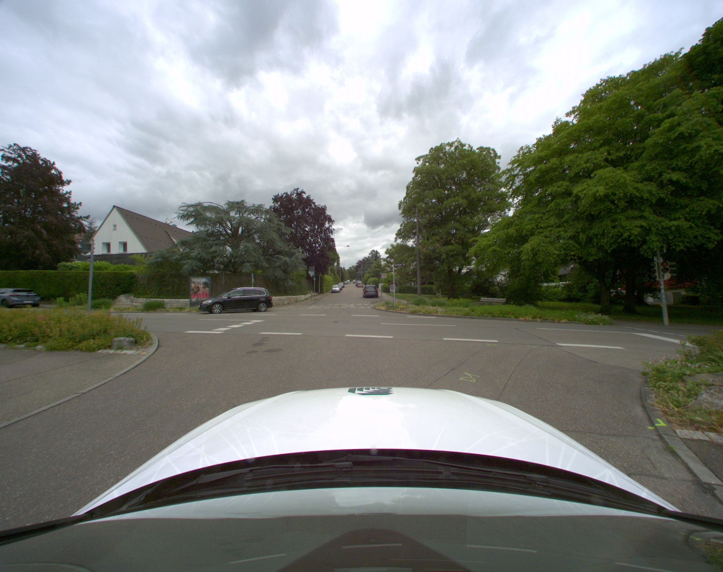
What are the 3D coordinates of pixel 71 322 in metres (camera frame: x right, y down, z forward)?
(-8.29, 1.05, 7.59)

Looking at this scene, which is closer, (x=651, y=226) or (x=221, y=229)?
(x=651, y=226)

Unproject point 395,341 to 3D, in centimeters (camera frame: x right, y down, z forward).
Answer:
(80, 153, 739)

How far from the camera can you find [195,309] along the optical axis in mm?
18890

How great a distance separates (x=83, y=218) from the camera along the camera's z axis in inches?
1774

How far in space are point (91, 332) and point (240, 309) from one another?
9711mm

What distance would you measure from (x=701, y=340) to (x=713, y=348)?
10.3 inches

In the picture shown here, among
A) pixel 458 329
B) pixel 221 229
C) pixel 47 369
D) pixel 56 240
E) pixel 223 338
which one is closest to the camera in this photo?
pixel 47 369

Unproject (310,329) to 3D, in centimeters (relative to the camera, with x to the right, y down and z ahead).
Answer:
(-194, 156, 938)

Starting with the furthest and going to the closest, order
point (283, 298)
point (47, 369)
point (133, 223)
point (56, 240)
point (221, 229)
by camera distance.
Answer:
1. point (56, 240)
2. point (133, 223)
3. point (283, 298)
4. point (221, 229)
5. point (47, 369)

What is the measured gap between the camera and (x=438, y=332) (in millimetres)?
9023

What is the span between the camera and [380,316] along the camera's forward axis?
45.7 feet

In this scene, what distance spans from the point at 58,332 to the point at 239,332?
177 inches

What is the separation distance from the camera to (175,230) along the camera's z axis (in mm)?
41966

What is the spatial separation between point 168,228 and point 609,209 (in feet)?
163

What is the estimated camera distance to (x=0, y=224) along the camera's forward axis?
34.0m

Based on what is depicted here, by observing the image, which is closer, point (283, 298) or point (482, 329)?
point (482, 329)

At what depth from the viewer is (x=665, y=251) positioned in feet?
47.8

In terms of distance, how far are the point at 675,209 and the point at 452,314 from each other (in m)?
11.6

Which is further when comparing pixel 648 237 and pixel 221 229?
pixel 221 229

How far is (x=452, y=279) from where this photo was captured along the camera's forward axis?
27879mm

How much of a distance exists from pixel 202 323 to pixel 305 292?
26695 millimetres

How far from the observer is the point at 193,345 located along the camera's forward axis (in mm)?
7370
